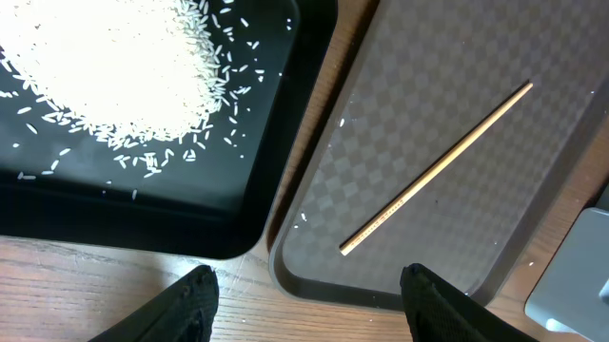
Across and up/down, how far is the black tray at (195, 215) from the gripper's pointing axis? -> left by 83 mm; down by 59 mm
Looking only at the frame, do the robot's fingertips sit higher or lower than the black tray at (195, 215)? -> lower
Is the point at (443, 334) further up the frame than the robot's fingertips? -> no
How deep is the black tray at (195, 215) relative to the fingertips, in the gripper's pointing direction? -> around 122 mm
